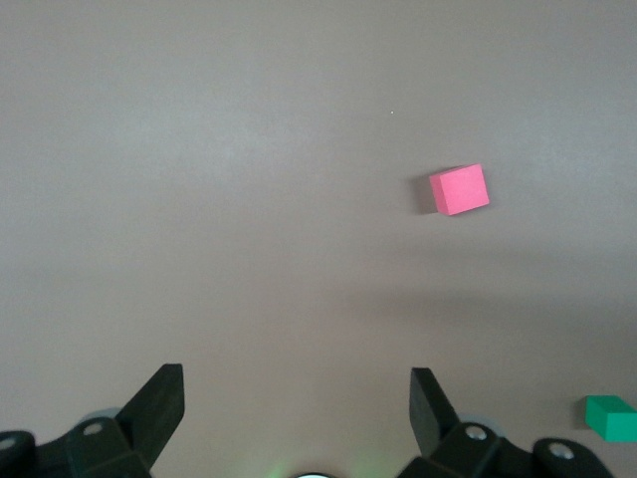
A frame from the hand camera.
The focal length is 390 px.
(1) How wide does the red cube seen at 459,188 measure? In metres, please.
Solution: 0.074 m
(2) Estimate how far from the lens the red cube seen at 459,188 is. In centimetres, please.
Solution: 54.6 cm
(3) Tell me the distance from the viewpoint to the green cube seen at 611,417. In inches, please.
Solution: 23.6 in
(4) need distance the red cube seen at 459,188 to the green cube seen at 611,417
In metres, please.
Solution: 0.439 m
